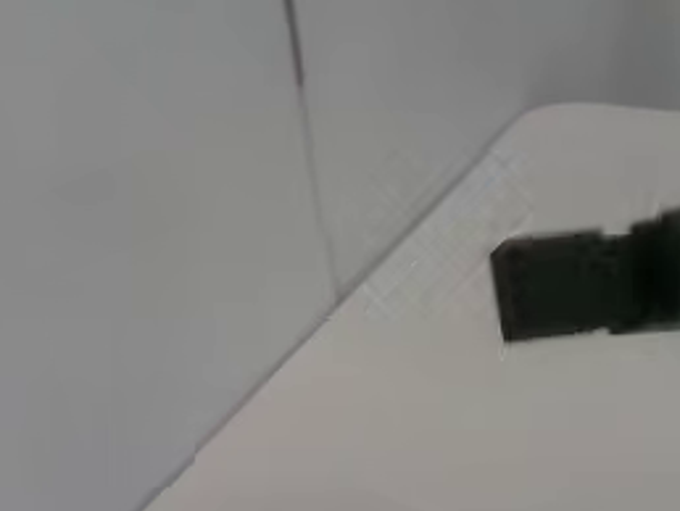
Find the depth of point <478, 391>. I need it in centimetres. 63.1 centimetres
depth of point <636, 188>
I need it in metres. 0.749 metres
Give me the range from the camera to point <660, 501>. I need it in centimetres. 56.3 centimetres
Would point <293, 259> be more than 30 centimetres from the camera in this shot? yes
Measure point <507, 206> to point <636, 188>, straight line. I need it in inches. 2.3 inches
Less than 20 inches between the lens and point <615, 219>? no
